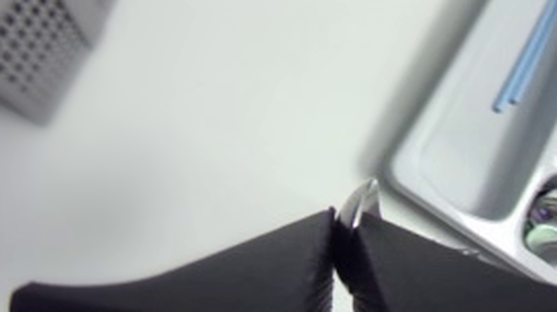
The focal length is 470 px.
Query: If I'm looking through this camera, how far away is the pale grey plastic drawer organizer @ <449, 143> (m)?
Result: ~0.305 meters.
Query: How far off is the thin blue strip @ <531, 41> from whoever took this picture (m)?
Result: ~0.322 meters.
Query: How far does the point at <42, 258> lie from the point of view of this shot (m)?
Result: ~0.272 meters.
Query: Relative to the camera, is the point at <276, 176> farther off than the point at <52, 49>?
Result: Yes.
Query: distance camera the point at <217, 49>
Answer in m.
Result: ~0.308 meters.
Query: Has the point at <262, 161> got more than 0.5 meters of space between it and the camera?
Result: No.
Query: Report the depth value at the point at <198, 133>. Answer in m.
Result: ~0.296 meters.
